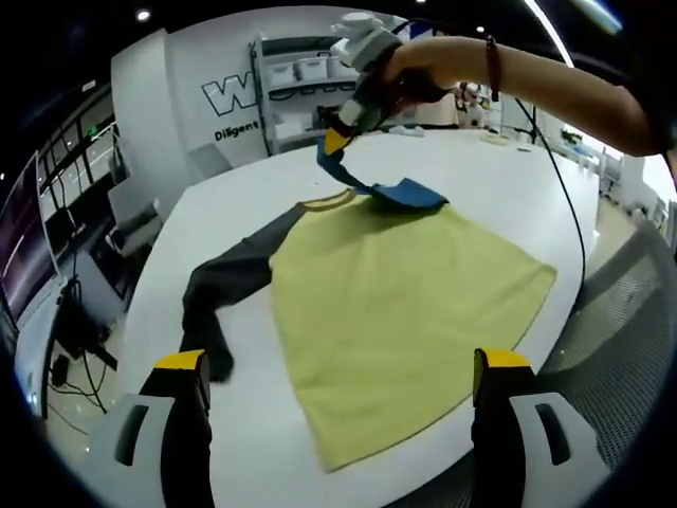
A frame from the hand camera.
distance from camera to point column 237, row 100	190 cm
distance point column 222, row 123 to point column 237, row 100	32 cm
deeper of point column 153, row 220 and point column 222, row 123	point column 222, row 123
point column 179, row 366 distance to camera	7 cm
range to point column 274, row 271	30 cm
